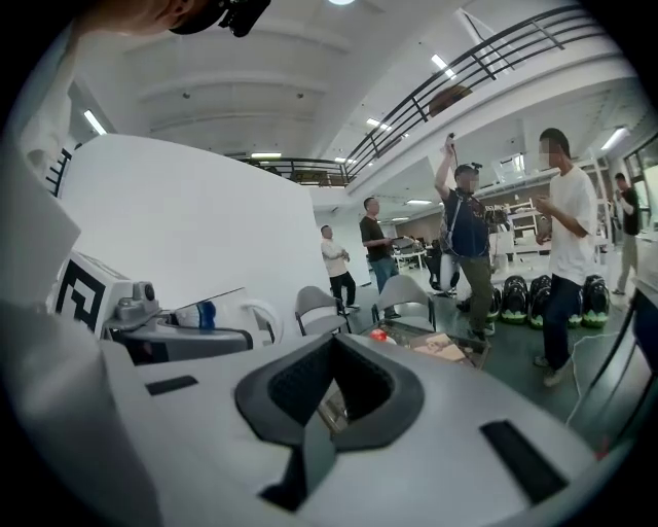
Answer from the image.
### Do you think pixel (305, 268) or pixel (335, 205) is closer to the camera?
pixel (305, 268)

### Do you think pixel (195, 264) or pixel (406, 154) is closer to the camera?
pixel (195, 264)

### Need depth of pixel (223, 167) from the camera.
1.41 m

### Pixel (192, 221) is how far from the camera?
1.25 m

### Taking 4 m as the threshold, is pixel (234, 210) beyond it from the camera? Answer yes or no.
no

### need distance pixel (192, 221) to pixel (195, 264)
0.43 m

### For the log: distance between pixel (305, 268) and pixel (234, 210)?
1.02 m

